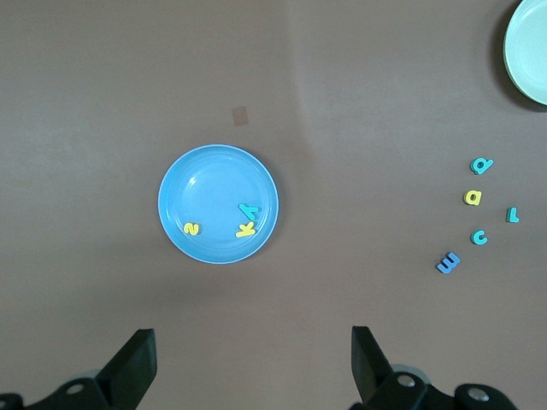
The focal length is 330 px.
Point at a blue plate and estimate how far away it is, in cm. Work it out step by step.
Pixel: (184, 184)
Opposite edges: (158, 204), (279, 204)
Span in the image = 279 − 158 = 121 px
True span ≈ 19.9 cm
Distance = focal length × true span ÷ span in the image = 330 × 19.9 ÷ 121 = 54.3 cm
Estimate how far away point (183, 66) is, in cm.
54.3
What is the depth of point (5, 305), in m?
0.59
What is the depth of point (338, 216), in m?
0.57
